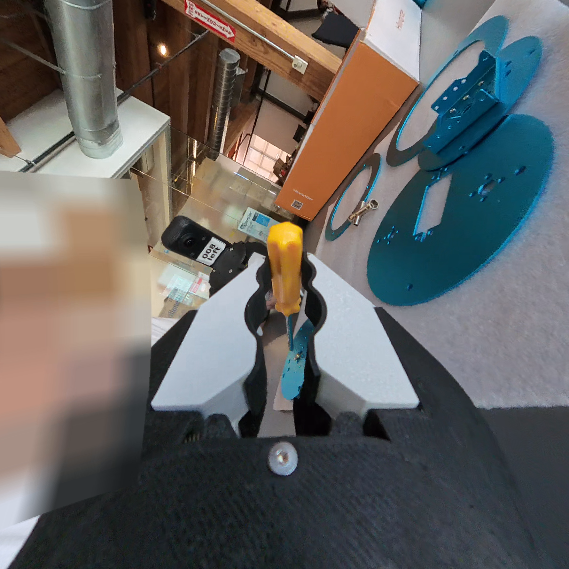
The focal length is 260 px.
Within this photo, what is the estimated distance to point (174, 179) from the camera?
148.21 inches

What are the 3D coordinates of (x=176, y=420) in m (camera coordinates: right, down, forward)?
(-0.025, 0.032, 0.061)

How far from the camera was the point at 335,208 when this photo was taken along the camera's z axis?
377 millimetres

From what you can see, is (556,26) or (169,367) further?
(556,26)

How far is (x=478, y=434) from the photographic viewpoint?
5.8 centimetres

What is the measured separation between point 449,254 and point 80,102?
3200 millimetres

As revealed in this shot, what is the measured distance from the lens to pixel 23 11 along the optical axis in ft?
7.301

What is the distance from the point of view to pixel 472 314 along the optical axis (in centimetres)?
10.6

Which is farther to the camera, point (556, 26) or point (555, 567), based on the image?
point (556, 26)

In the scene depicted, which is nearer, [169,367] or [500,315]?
[169,367]

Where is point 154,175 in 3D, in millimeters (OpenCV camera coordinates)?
(-1915, -1607, 3788)

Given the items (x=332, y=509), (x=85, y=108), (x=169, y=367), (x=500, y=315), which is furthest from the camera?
(x=85, y=108)

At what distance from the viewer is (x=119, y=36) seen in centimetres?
316.4

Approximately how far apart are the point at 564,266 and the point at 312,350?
0.087 meters

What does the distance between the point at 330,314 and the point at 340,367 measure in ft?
0.074

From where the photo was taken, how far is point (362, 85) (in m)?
0.314

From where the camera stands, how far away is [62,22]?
1.724 m

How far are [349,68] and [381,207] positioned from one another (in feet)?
0.654

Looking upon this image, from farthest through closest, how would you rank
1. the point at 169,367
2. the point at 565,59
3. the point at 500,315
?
the point at 565,59, the point at 500,315, the point at 169,367

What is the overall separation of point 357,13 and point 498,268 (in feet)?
1.081

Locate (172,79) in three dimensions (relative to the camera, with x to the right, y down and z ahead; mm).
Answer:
(-2024, -3742, 4625)

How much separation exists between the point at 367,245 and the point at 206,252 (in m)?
0.219

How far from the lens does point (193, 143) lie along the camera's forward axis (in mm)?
3383
